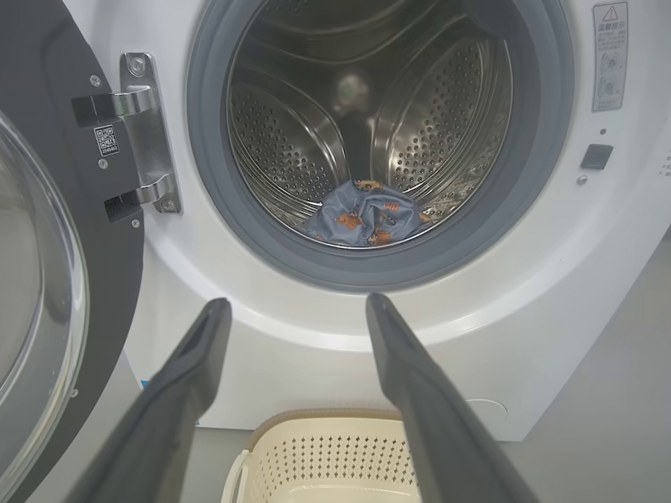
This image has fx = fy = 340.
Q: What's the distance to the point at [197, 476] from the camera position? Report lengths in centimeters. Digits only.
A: 46
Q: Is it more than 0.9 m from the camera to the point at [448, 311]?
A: No.
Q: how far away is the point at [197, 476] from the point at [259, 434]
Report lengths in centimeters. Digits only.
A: 17
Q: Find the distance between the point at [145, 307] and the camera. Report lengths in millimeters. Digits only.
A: 359
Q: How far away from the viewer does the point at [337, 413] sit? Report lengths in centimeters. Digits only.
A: 42
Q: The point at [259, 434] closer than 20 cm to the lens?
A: No.
